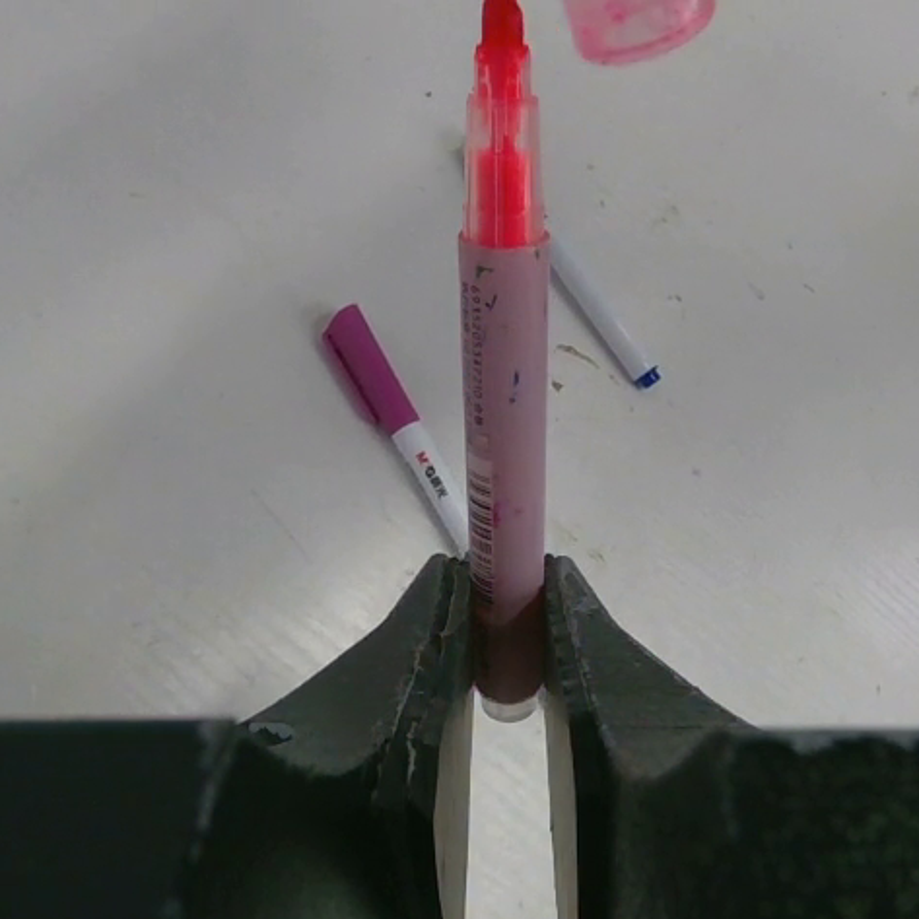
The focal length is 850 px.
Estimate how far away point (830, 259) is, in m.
0.371
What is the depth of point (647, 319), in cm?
31.6
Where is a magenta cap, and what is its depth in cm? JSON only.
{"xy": [352, 340], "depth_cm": 25.3}
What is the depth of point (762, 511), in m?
0.310
